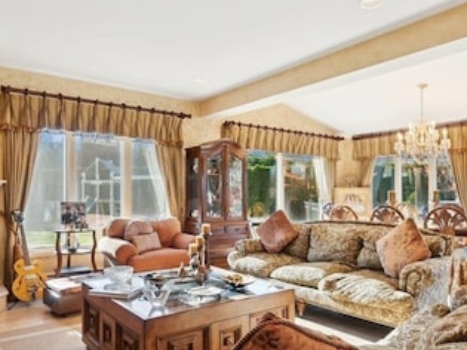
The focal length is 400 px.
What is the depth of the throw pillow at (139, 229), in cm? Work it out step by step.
Edges: (124, 233), (152, 224)
Actual size: about 35.8 cm
Size in the image = sqrt((152 - 124)^2 + (233 - 224)^2) = 29 px
Depth = focal length * actual size / size in the image = 400 * 35.8 / 29 = 493.8 cm
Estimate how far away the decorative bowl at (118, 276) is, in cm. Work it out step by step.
Edges: (103, 273), (133, 273)
Actual size: about 22.4 cm
Size in the image = 133 - 103 = 30 px
Depth = focal length * actual size / size in the image = 400 * 22.4 / 30 = 298.7 cm
